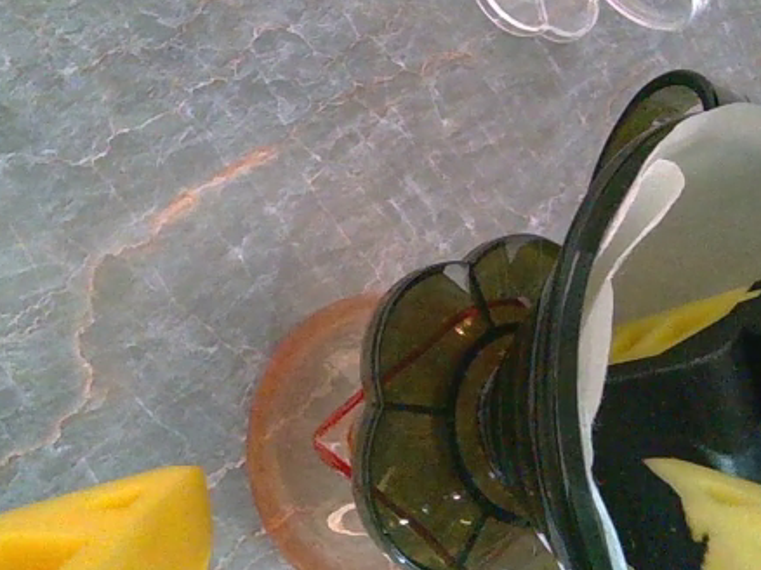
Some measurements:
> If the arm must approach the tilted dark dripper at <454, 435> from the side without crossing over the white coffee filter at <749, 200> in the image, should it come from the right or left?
left
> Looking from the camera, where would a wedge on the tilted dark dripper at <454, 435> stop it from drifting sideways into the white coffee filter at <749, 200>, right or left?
right
